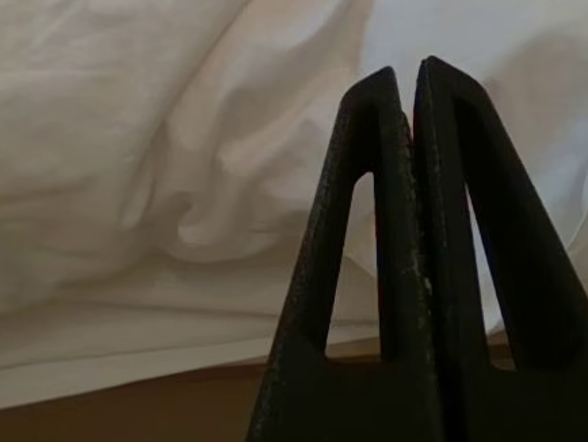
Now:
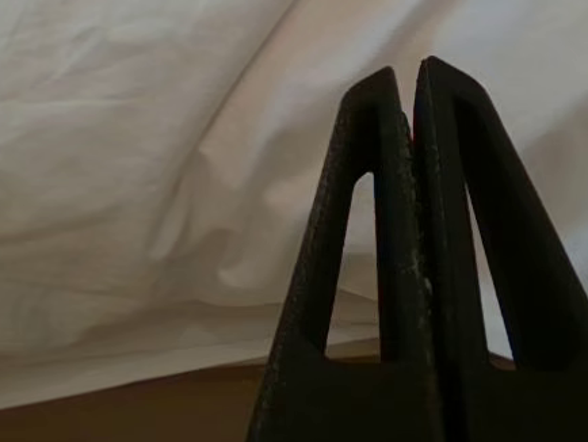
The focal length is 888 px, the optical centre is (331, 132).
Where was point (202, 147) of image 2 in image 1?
[171, 114]
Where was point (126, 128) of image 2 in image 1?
[104, 98]
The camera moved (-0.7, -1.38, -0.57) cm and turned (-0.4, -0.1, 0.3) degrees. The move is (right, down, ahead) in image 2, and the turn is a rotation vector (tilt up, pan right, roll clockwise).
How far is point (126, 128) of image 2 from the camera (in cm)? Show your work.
Match in image 1: (104, 98)
Lens distortion: small
With the camera's turn undone = (104, 98) rotated by (0.4, 0.1, -0.3) degrees = (105, 93)
Shift in y = 93 - 128 = -35 px
Pixels from centre = 93 - 132 = -39 px
Depth = (focal length * move down - pixels from centre * move ahead) / shift = (888 * (-1.38) - (-39) * (-0.57)) / (-35) = (-1225.44 - 22.23) / (-35) = -1247.67 / (-35) = 35.6 cm
